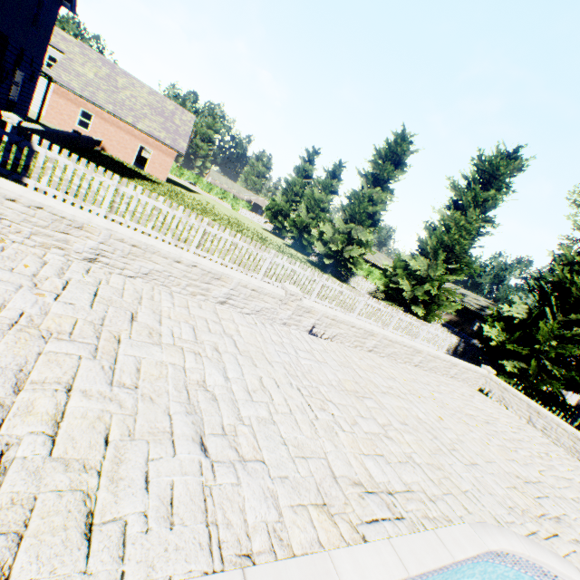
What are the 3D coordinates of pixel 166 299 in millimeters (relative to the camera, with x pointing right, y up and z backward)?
(-2299, -177, -5391)

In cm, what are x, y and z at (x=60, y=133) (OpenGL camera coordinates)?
(-1159, 789, -1463)

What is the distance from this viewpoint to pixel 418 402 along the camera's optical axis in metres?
7.16

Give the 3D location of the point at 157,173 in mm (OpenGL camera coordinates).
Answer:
(-13441, 11790, -29359)

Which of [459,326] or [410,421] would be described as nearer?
[410,421]

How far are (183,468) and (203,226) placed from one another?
7.33m

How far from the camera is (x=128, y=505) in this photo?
6.86ft

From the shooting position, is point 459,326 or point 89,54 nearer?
point 89,54

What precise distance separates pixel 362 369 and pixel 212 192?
7349 cm

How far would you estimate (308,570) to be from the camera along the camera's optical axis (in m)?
2.26

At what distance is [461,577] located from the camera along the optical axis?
150 inches

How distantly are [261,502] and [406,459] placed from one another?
9.45 ft

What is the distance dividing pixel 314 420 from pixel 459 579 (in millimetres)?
2698

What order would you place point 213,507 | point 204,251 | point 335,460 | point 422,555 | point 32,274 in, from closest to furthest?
point 213,507 < point 422,555 < point 335,460 < point 32,274 < point 204,251

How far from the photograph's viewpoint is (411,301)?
17.7 meters

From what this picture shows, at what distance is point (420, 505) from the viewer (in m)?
3.70

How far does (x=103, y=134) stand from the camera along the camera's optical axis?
87.0ft

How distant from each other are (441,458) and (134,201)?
9.21 meters

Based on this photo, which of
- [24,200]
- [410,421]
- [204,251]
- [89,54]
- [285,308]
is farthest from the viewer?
[89,54]

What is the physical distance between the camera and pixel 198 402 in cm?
337

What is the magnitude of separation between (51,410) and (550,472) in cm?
1057

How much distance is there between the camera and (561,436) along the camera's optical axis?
1027 cm

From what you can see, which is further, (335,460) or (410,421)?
(410,421)
